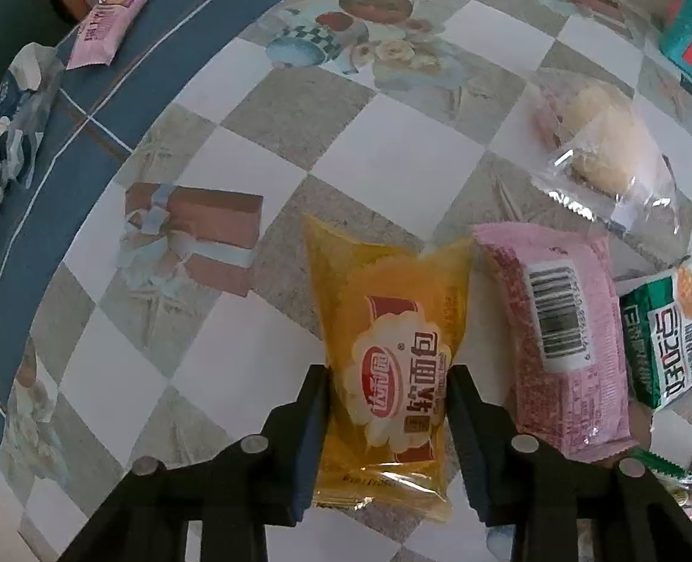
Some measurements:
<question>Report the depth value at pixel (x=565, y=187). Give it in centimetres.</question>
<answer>about 12.6 cm</answer>
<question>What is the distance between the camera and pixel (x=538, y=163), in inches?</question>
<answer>about 6.3 in</answer>
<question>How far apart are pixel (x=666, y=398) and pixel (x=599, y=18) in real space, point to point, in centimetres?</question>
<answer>about 27.7 cm</answer>
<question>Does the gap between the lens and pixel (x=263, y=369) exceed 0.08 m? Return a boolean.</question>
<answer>true</answer>
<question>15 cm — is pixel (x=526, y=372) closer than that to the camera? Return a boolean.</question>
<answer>true</answer>
